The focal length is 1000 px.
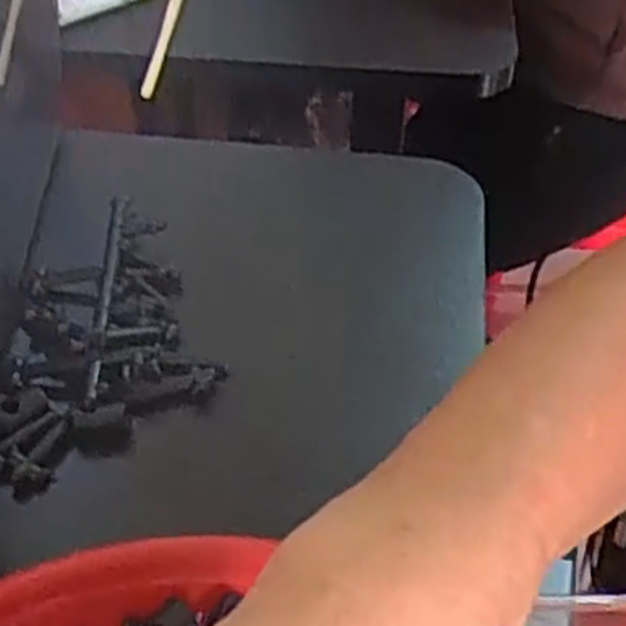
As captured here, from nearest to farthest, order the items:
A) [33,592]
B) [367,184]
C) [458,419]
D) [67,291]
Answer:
[458,419] → [33,592] → [67,291] → [367,184]

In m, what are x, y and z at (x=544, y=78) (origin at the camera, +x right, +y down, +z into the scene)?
(0.193, -0.195, 0.847)

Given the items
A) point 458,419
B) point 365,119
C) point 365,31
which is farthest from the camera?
point 365,31

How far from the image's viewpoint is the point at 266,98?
610mm

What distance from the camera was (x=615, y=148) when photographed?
92.2 cm

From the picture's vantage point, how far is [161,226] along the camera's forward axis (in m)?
0.438

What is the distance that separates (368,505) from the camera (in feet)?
0.711

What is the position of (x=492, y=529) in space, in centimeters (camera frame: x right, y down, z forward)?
(3.7, 4.5, 20.7)

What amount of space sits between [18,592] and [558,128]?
0.729 metres

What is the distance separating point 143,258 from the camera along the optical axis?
42.1 cm

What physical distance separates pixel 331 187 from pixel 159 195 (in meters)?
0.079

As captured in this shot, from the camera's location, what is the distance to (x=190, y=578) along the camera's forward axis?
0.954 ft

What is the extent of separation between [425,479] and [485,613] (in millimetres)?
35

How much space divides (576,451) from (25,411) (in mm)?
208

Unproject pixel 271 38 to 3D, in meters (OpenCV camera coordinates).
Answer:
(-0.035, -0.231, 0.850)

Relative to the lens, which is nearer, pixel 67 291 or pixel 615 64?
pixel 67 291

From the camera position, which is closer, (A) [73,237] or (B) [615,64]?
(A) [73,237]

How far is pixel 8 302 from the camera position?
408mm

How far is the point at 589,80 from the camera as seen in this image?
85.2 centimetres

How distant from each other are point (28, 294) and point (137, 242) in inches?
1.98

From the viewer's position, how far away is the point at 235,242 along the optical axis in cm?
45.2

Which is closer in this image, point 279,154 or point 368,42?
point 279,154

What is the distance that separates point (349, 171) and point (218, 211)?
67mm
